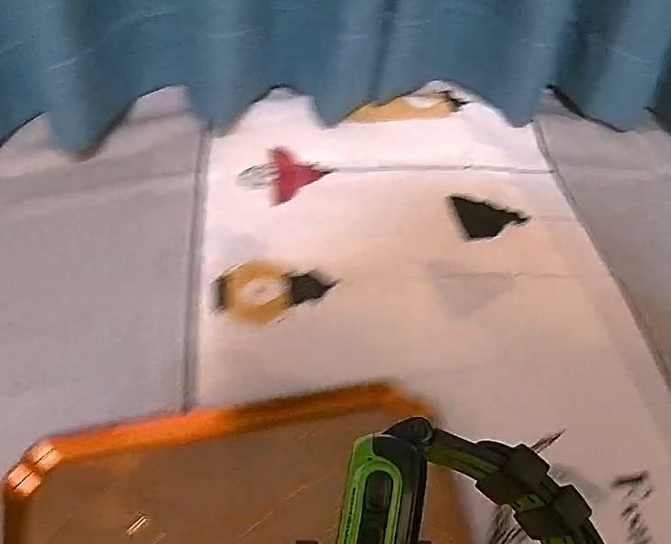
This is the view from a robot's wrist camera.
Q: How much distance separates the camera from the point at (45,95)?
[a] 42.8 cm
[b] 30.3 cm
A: a
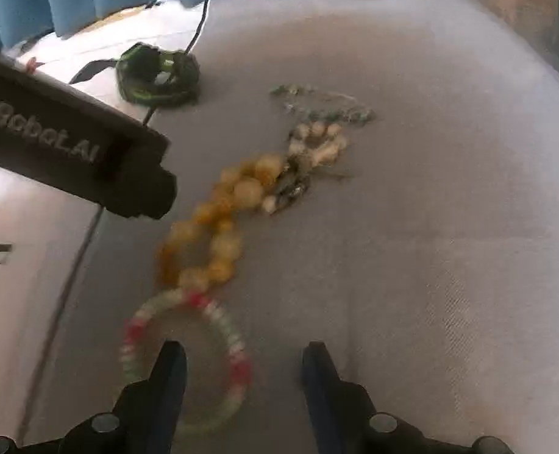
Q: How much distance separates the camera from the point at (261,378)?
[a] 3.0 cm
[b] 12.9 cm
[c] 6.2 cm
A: b
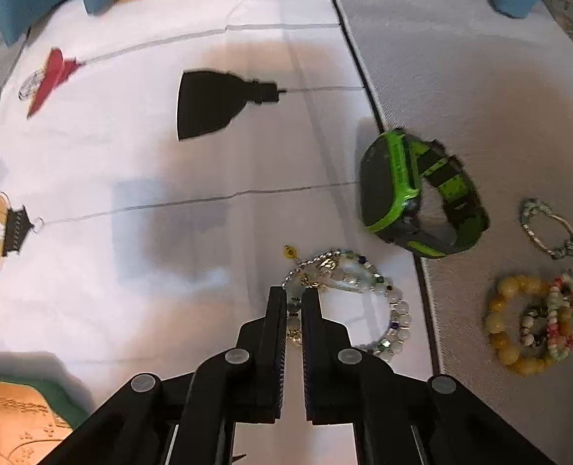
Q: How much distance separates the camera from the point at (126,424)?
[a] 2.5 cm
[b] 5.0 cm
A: b
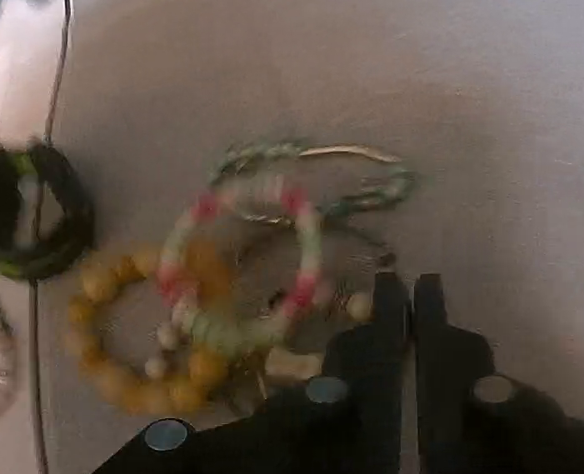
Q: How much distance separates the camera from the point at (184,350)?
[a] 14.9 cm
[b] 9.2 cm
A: a
